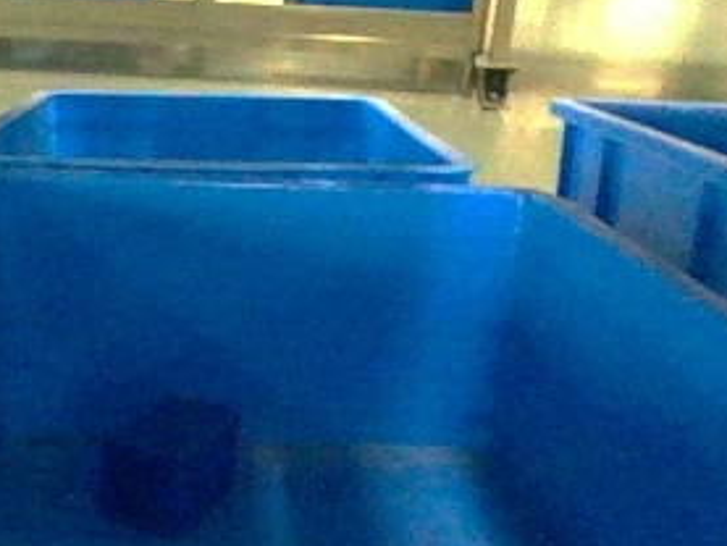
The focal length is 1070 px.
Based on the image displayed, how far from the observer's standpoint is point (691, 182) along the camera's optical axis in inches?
30.00

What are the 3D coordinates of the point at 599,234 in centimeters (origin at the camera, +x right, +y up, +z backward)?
(10.4, 1.5, -49.7)

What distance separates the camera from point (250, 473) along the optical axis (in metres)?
0.571

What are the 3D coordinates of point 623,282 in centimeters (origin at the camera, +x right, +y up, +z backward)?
(10.6, -0.5, -46.3)

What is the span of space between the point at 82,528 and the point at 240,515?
80 mm

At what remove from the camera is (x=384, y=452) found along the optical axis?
60.3 centimetres

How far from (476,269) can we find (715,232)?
207 mm

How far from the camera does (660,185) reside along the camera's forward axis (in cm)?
81.3

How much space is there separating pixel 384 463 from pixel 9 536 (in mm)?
210

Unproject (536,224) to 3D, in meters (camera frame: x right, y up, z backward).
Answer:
(0.087, 0.023, -0.568)

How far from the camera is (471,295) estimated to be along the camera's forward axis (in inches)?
23.44

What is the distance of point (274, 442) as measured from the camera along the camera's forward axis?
23.76 inches

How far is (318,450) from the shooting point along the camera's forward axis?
1.977 ft

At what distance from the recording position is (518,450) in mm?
568

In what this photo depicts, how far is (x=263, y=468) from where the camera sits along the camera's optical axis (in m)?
0.578
